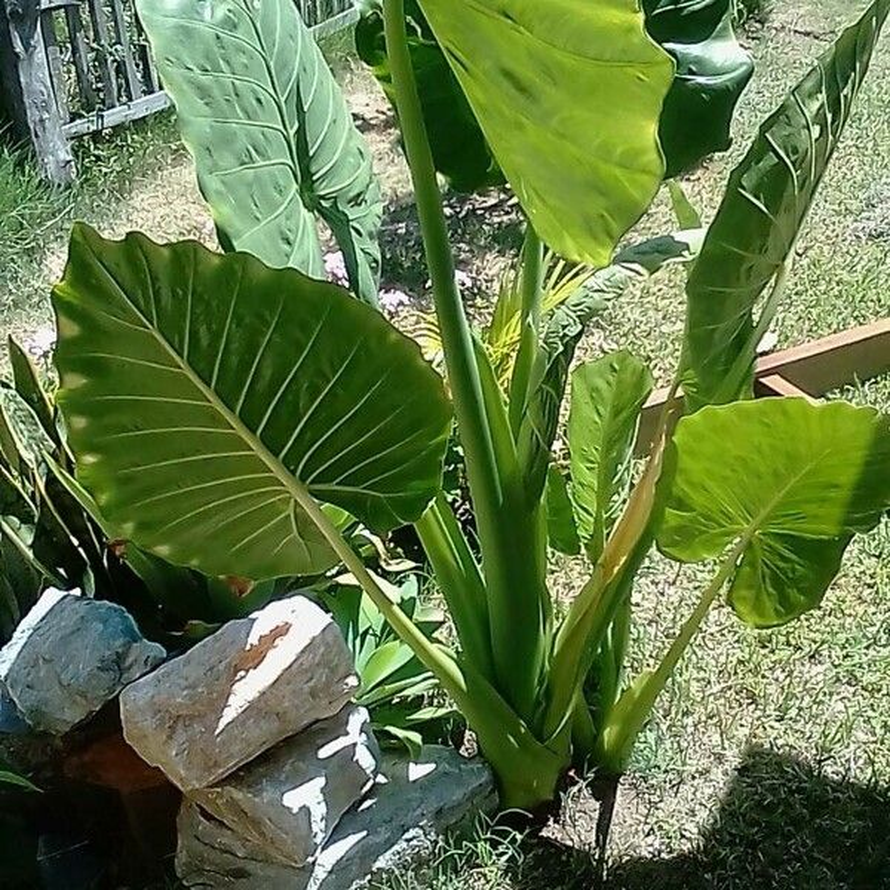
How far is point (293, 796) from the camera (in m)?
1.90
